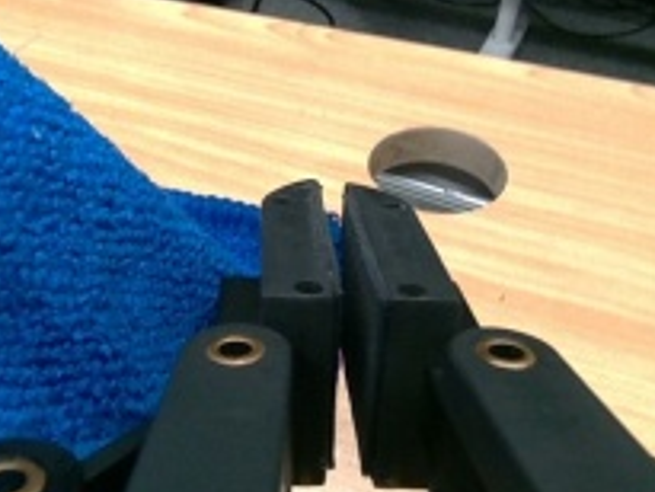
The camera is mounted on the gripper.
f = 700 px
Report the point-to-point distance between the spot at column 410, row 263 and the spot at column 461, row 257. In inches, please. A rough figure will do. 6 inches.
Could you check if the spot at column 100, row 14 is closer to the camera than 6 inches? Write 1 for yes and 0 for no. 0
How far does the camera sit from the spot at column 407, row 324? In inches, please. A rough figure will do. 3 inches.
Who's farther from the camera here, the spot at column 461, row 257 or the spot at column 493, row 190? The spot at column 493, row 190.
